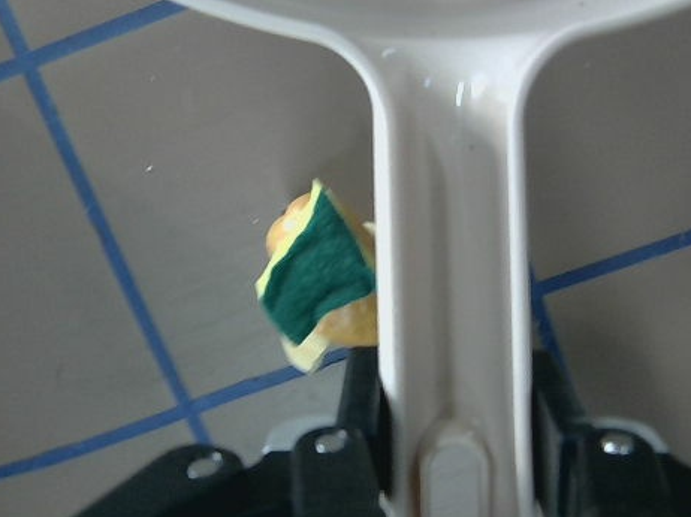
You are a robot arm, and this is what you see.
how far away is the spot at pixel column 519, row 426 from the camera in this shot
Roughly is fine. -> about 14 centimetres
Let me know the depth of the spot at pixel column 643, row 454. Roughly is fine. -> about 10 centimetres
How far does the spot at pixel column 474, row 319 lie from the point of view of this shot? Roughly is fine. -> about 14 centimetres
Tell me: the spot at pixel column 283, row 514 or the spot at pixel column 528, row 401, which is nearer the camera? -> the spot at pixel column 283, row 514
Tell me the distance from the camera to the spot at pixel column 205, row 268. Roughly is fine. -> about 43 centimetres
